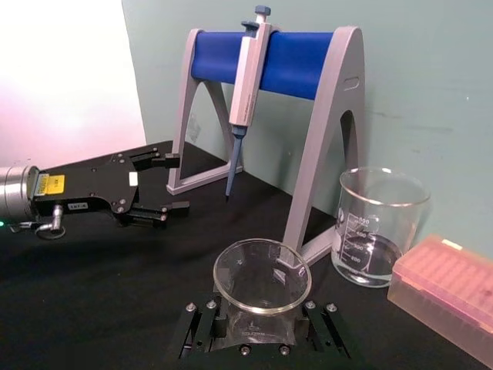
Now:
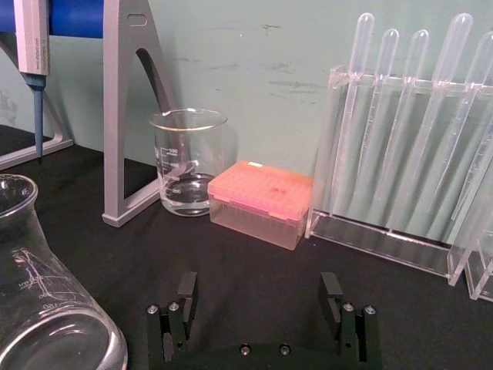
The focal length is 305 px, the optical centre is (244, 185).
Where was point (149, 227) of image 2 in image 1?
[320, 288]
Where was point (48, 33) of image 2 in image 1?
[258, 88]
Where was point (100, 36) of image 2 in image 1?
[310, 97]
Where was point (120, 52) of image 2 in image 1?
[329, 117]
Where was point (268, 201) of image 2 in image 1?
[477, 307]
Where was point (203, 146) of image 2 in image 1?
[399, 220]
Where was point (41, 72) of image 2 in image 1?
[246, 123]
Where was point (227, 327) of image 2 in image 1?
out of view
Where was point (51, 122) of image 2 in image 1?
[228, 149]
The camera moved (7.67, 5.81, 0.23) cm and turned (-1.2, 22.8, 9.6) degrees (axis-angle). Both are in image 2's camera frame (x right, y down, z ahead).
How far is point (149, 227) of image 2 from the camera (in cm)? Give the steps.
Same point in image 1: (320, 288)
Lens distortion: small
Corrected for the turn = (320, 288) rotated by (1.2, -22.8, -9.6) degrees = (212, 275)
Parallax in x = 212 − 149 = 63 px
Pixels from centre = 212 − 244 = -32 px
Depth = (focal length × move right − pixels from centre × move ahead) ÷ parallax = (305 × 7.67 − (-32) × 0.23) ÷ 63 = (2339.35 − (-7.36)) ÷ 63 = 2346.71 ÷ 63 = 37.2 cm
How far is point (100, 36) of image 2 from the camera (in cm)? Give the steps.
Same point in image 1: (310, 97)
Lens distortion: small
Corrected for the turn = (310, 97) rotated by (1.2, -22.8, -9.6) degrees = (171, 90)
Parallax in x = 171 − 100 = 71 px
Pixels from centre = 171 − 244 = -73 px
Depth = (focal length × move right − pixels from centre × move ahead) ÷ parallax = (305 × 7.67 − (-73) × 0.23) ÷ 71 = (2339.35 − (-16.79)) ÷ 71 = 2356.14 ÷ 71 = 33.2 cm
